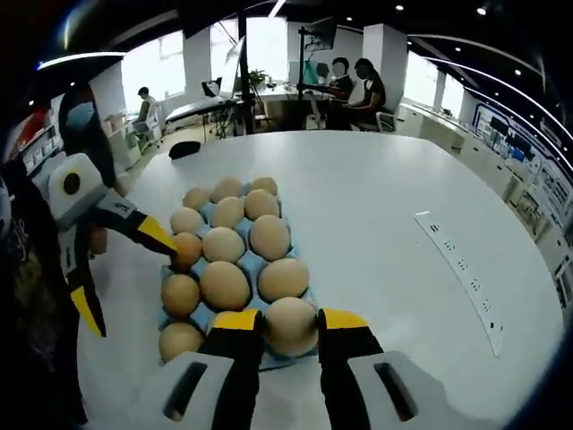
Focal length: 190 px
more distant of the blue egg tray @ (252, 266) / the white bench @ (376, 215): The white bench
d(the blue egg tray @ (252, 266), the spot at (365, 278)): 13 centimeters
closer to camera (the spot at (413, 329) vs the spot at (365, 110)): The spot at (413, 329)
